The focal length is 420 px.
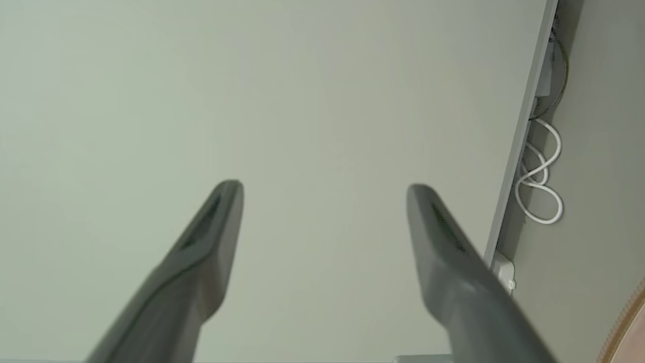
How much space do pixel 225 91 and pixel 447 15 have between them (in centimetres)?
39.9

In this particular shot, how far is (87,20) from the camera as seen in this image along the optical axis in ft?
2.171

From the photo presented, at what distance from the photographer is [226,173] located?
0.789 m

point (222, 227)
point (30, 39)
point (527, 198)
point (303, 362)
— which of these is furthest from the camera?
point (303, 362)

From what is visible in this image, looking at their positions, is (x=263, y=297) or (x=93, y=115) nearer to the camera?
(x=93, y=115)

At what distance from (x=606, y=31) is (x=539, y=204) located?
0.346 meters

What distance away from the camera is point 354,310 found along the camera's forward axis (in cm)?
96.2

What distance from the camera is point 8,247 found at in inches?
33.02

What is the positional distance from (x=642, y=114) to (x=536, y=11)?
24.3 cm

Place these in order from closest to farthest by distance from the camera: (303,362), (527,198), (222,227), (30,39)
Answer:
(222,227), (30,39), (527,198), (303,362)

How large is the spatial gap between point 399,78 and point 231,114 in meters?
0.306

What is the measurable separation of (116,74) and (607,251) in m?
0.860

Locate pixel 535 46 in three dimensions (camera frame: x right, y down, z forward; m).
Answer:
(0.375, -0.238, 0.720)

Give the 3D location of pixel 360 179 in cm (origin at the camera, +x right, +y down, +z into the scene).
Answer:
(7.3, -0.4, 81.4)

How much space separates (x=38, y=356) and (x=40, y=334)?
0.244 feet

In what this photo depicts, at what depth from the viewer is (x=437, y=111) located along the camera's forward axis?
0.762 metres

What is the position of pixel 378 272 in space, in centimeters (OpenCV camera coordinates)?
(12.1, 19.9, 91.8)

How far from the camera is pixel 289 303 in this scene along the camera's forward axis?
3.090ft

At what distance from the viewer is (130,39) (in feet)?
2.226

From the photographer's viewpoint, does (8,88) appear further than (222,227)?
Yes

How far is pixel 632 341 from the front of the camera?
435 millimetres

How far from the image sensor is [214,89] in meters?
0.723

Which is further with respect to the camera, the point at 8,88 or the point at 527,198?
the point at 527,198
